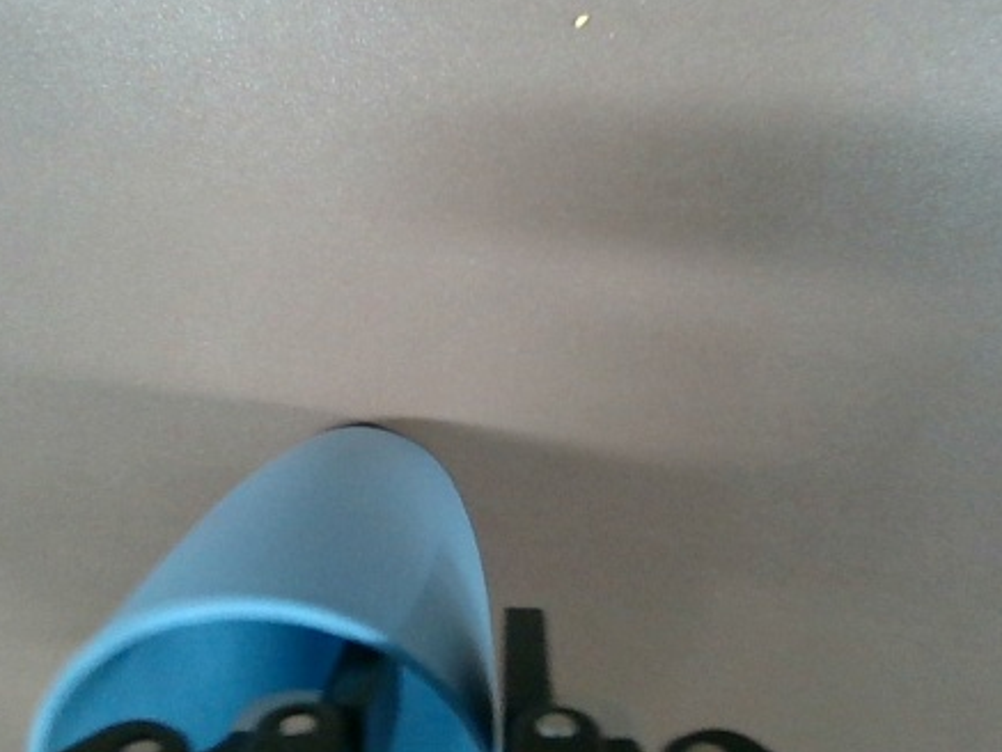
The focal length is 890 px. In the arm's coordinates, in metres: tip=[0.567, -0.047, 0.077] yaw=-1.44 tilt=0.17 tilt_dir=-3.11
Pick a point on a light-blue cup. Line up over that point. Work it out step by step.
Light-blue cup: pixel (326, 569)
Where the gripper would land: (463, 581)
Offset right in the image ≈ -0.019 m
Offset up in the image ≈ 0.029 m
Image right, in the arm's axes = (cos(yaw), sin(yaw)) = (cos(-1.44), sin(-1.44)) = (0.130, -0.991)
Image up, in the arm's axes = (-sin(yaw), cos(yaw)) = (0.991, 0.130)
Move = offset right × image right + offset up × image up = -0.019 × (0.130, -0.991) + 0.029 × (0.991, 0.130) = (0.026, 0.023) m
New position = tip + move = (0.567, -0.047) + (0.026, 0.023) = (0.593, -0.024) m
Distance to move = √(0.026² + 0.023²) = 0.035 m
Lined up before moving (within 0.02 m)? 0.035 ≥ 0.02, so no
